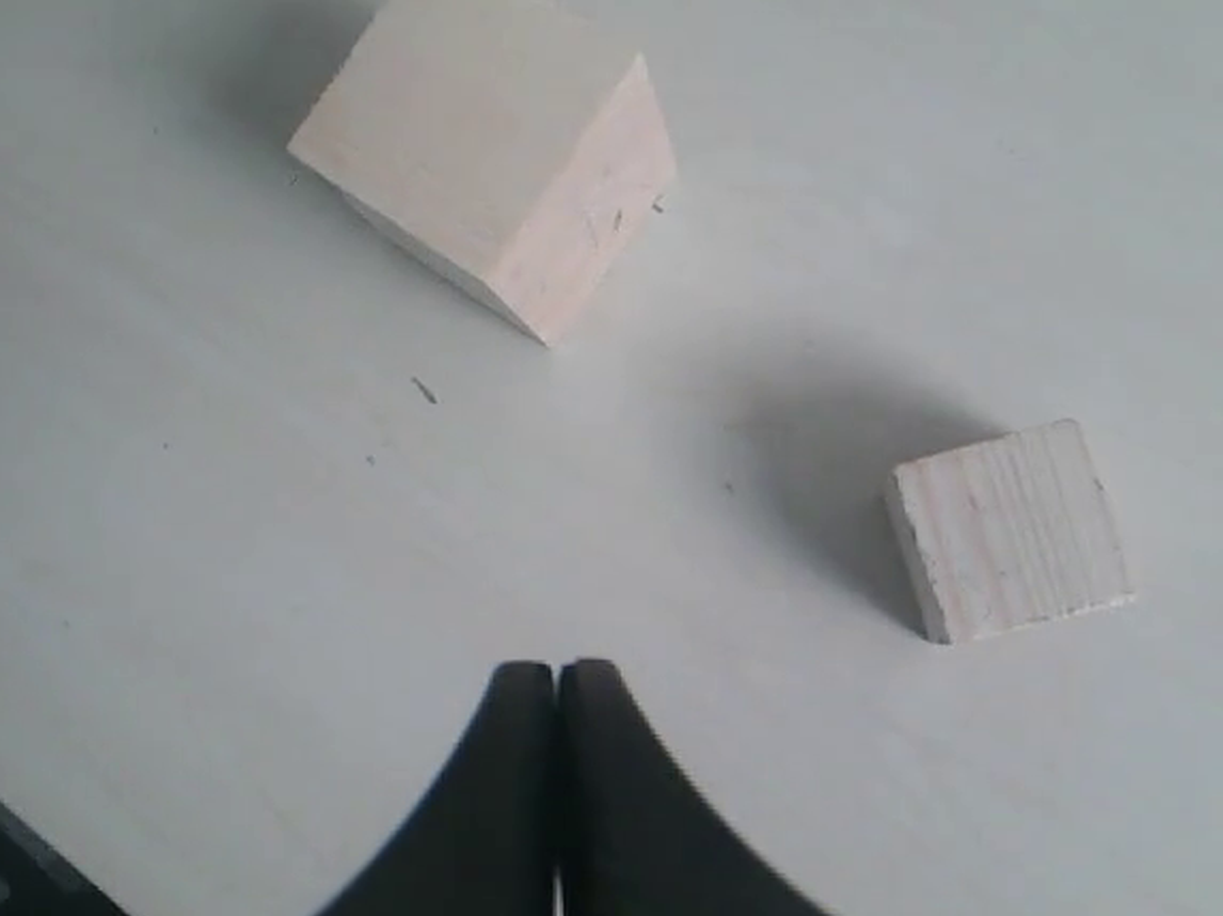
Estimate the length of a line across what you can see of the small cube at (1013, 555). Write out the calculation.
True size: about 4.9 cm
Edge pixels: (982, 442), (1032, 623)
Size in the image = sqrt((1032 - 982)^2 + (623 - 442)^2) = 188 px
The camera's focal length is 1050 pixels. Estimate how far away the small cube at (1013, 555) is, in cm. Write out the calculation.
Distance from the camera = focal length * true size / size in the image = 1050 * 4.9 / 188 = 27.4 cm
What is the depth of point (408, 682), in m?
0.374
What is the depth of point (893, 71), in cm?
36.2
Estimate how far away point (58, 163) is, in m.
0.453
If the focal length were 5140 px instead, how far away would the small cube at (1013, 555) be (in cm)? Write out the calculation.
Distance from the camera = focal length * true size / size in the image = 5140 * 4.9 / 188 = 134.0 cm
